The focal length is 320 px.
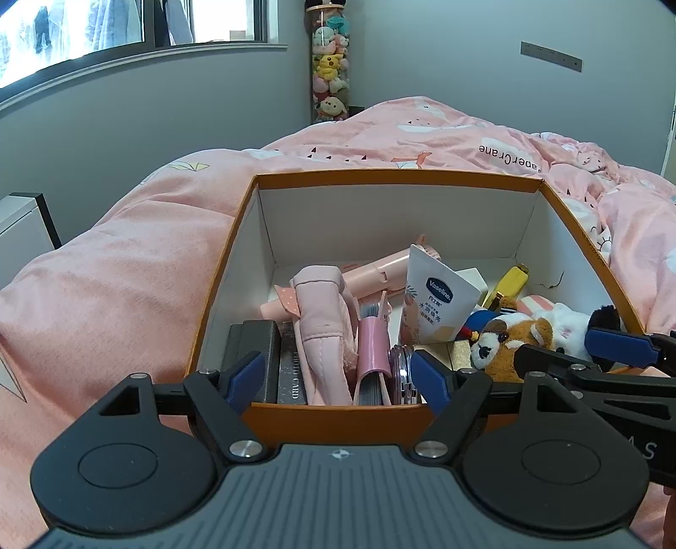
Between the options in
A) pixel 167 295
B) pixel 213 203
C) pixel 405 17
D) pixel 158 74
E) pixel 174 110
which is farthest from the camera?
pixel 405 17

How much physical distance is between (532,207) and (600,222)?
273 millimetres

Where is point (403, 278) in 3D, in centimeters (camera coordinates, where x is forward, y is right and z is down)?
(30.8, 6.3, -0.4)

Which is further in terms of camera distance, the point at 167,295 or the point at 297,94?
the point at 297,94

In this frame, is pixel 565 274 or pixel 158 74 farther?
pixel 158 74

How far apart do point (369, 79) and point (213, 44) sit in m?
1.20

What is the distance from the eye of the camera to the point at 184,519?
0.124ft

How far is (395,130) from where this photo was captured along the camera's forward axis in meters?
0.80

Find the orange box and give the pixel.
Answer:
[338,415]

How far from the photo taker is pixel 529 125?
159.4 centimetres

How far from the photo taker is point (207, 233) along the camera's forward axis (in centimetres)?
26.7

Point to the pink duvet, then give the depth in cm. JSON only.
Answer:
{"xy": [126, 275], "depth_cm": 18.5}

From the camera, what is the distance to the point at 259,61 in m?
1.51

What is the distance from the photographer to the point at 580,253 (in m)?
0.22

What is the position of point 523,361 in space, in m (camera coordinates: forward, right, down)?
(0.153, 0.104, 0.044)

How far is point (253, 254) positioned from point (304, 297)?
95 millimetres

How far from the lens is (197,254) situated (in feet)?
0.79

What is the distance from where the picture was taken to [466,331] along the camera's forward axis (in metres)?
0.23

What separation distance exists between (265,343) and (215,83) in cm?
165.0
